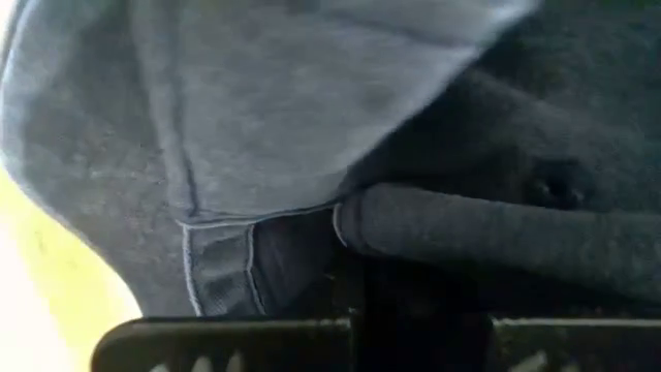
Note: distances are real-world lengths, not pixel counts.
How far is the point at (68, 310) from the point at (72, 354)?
Looks like 25 mm.

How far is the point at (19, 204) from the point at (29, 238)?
Looks like 16 mm.

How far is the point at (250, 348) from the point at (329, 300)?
Looks like 29 mm.

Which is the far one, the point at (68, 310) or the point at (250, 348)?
the point at (68, 310)

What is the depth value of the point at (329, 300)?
Close to 63 mm.

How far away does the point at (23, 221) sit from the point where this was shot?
Around 144 mm.

